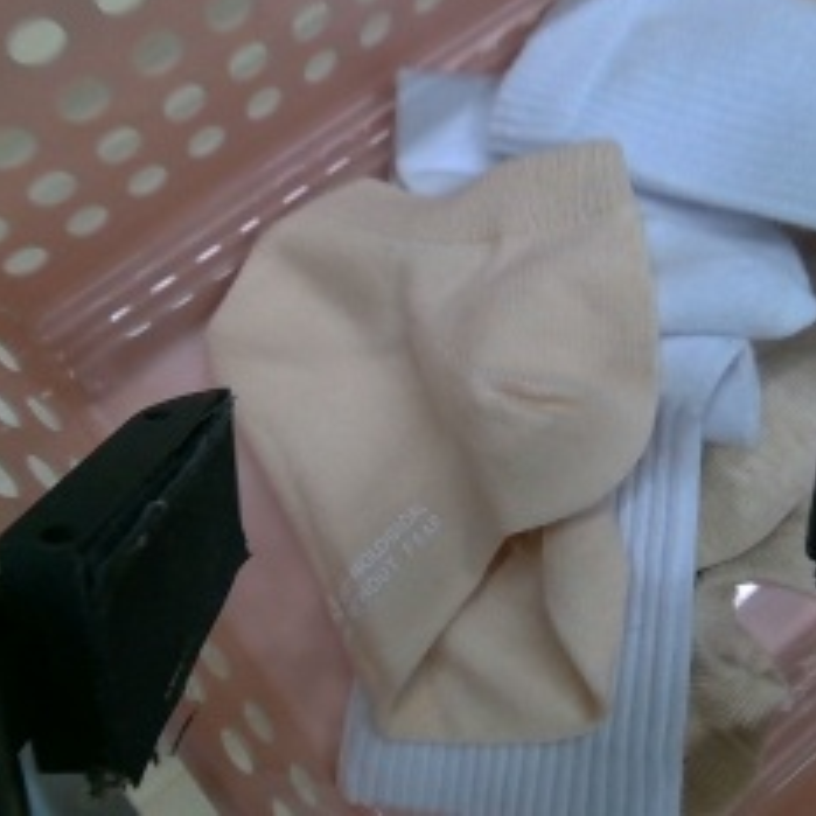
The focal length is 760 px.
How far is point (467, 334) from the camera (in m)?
0.140
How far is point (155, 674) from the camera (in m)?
0.075
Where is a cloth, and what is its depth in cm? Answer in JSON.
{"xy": [429, 334], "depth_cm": 14.8}
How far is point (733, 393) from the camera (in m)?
0.146
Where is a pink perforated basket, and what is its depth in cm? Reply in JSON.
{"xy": [12, 162], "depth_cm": 13.3}
